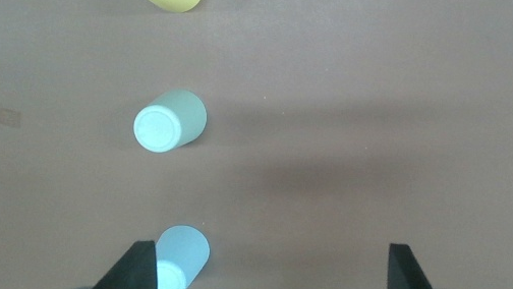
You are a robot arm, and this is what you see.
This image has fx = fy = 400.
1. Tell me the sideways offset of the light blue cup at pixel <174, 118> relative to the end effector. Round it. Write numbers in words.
Left: thirteen centimetres.
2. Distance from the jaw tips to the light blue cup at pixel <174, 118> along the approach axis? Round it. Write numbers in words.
Thirty centimetres.
